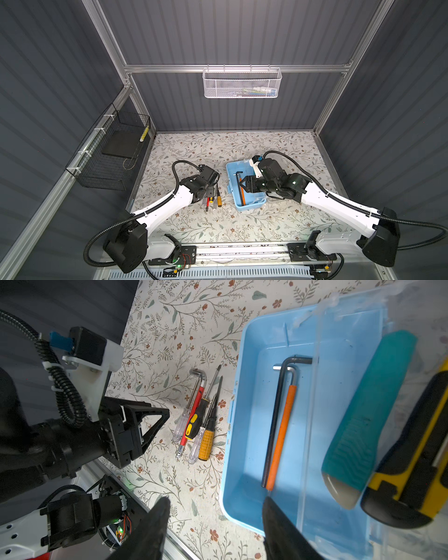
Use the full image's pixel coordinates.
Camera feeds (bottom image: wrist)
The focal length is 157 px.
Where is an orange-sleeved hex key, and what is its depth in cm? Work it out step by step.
Pixel: (282, 435)
Endpoints: (272, 490), (293, 367)
Size in the image = sqrt((293 - 272)^2 + (490 - 367)^2) = 125 px
True size ≈ 18.5 cm
Depth = focal length * true size / size in the image = 157 * 18.5 / 125 = 23.2 cm
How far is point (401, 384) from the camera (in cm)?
13.6
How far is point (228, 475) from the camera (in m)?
0.223
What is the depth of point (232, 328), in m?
0.331
